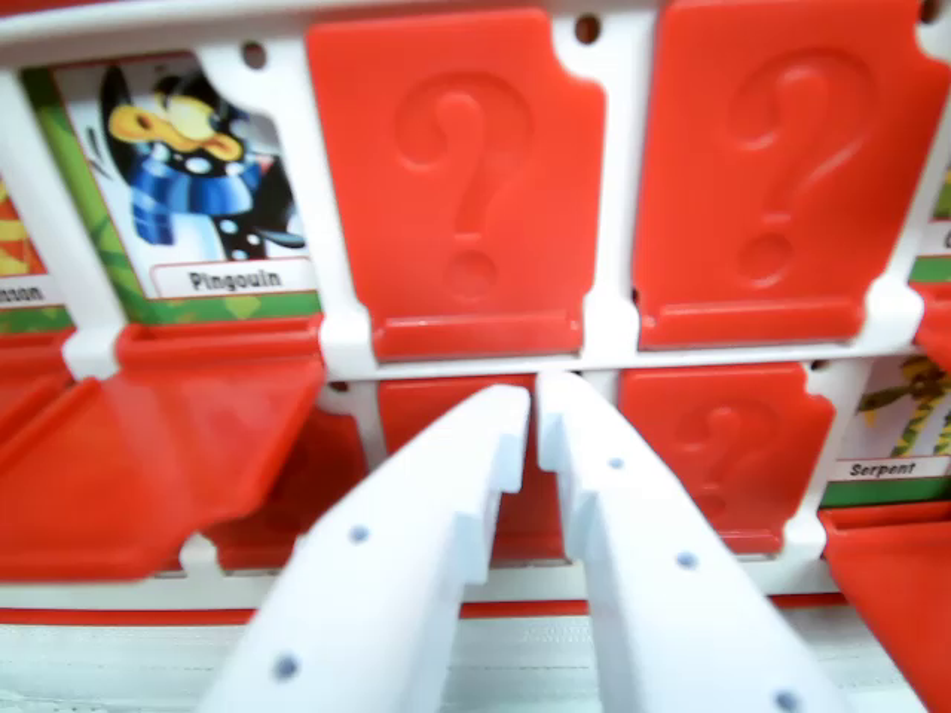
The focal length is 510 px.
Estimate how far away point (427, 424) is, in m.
0.070
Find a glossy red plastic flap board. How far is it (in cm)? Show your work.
Pixel: (797, 110)
Edges: (642, 173), (919, 173)
Size in pixels = 919 - 642 = 277 px
Actual size: about 2.8 cm
Depth = focal length * actual size / size in pixels = 510 * 2.8 / 277 = 5.2 cm
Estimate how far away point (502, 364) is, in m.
0.065
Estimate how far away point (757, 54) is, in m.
0.047
